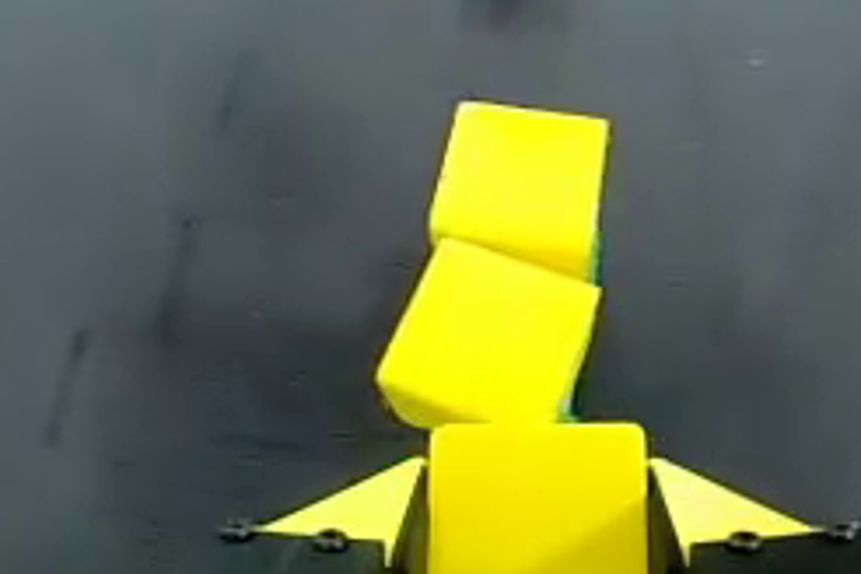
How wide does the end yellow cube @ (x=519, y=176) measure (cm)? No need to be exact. Around 3 centimetres
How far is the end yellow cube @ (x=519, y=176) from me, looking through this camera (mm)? Around 144 millimetres
